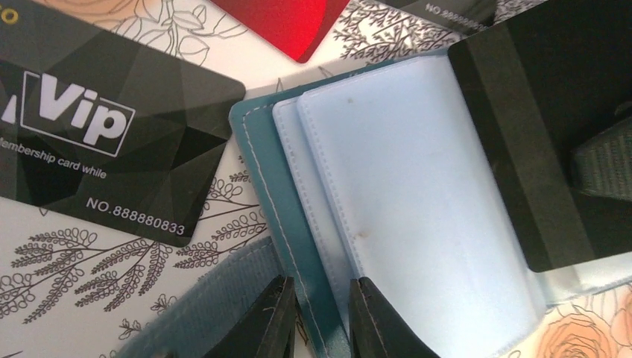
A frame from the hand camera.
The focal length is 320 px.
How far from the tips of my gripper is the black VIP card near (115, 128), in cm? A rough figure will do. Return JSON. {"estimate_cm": 8}
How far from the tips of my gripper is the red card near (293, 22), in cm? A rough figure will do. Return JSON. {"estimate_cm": 9}
